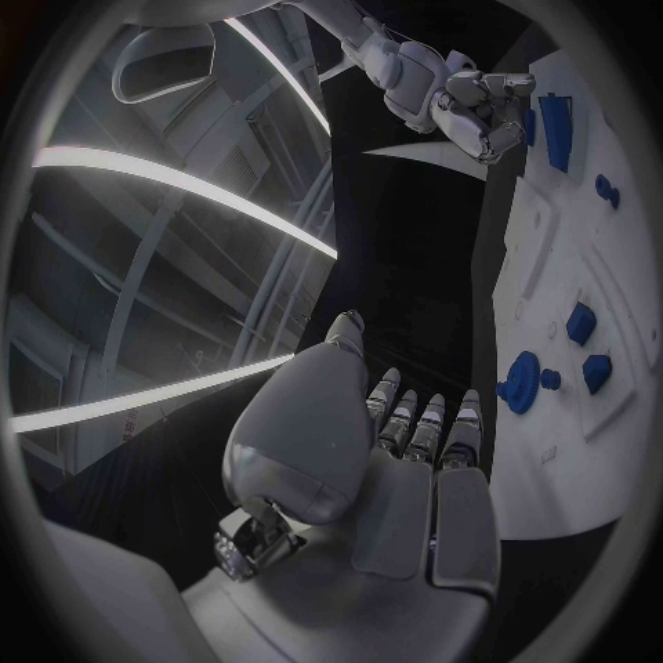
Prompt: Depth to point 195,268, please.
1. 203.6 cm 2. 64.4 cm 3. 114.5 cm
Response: 1

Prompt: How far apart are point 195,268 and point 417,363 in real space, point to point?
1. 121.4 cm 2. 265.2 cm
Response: 2

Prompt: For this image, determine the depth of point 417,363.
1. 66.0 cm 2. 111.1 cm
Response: 2

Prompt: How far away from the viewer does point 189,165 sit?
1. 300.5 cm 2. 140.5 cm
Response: 2

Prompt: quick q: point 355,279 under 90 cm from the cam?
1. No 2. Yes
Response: 1

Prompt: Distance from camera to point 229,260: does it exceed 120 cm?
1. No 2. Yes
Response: 2

